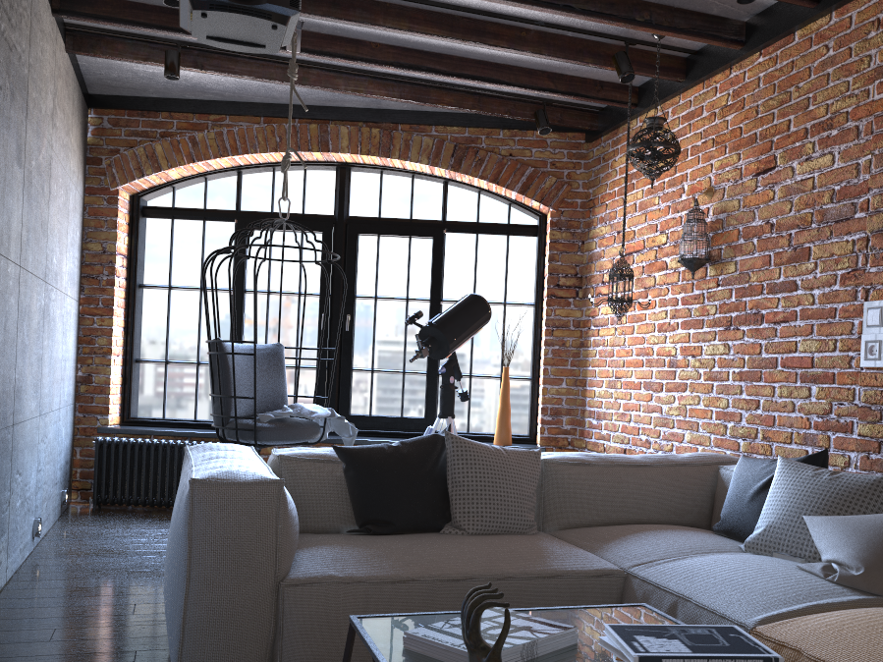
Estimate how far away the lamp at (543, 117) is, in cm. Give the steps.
Edges: (539, 107), (546, 136)
Real size ≈ 18.7 cm
Apparent size = √((546 − 539)² + (136 − 107)²) = 30 px
Focal length ≈ 870 px
Depth = focal length × real size ÷ apparent size = 870 × 18.7 ÷ 30 = 542.3 cm
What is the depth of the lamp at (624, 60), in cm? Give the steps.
Edges: (626, 42), (625, 83)
Real size ≈ 21.0 cm
Apparent size = √((626 − 625)² + (83 − 42)²) = 41 px
Depth = focal length × real size ÷ apparent size = 870 × 21.0 ÷ 41 = 445.6 cm
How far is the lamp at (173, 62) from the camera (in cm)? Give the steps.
Edges: (172, 47), (172, 80)
Real size ≈ 17.9 cm
Apparent size = 80 − 47 = 33 px
Depth = focal length × real size ÷ apparent size = 870 × 17.9 ÷ 33 = 471.9 cm
